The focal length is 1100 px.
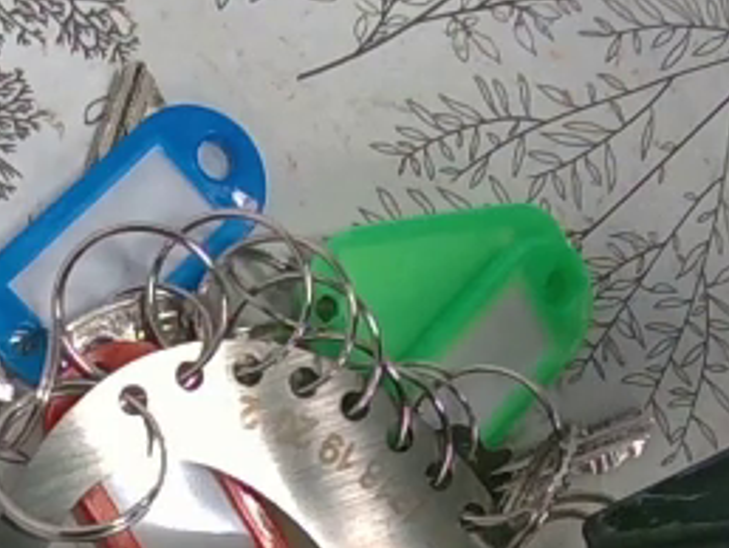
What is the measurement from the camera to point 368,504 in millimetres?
153

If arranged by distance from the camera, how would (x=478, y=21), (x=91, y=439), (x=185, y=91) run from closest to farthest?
(x=91, y=439)
(x=185, y=91)
(x=478, y=21)

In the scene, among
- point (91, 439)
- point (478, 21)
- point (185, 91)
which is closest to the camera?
point (91, 439)

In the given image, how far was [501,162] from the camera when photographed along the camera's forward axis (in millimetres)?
184

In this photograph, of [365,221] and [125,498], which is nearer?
[125,498]

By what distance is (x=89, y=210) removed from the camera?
15.0cm

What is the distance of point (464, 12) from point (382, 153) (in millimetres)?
29

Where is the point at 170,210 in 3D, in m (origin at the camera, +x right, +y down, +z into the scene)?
(-0.027, -0.009, 0.156)

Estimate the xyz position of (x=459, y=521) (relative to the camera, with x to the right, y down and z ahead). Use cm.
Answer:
(1.3, 3.5, 15.6)

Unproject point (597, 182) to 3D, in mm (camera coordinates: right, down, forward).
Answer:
(38, -14, 191)

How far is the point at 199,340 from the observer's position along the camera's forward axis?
151mm

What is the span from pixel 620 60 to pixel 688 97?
1.4 cm

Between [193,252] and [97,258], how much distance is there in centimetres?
1.4

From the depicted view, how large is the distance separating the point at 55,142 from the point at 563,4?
89 millimetres

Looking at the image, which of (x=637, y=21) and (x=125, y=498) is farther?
(x=637, y=21)

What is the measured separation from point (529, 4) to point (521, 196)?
0.106 feet

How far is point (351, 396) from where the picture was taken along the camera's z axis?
0.501 ft

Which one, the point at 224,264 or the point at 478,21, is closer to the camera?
the point at 224,264

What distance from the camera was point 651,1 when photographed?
0.202 meters

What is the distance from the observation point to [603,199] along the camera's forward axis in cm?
19.1

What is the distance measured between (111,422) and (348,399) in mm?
33

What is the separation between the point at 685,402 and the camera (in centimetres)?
18.9

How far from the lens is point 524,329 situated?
173mm
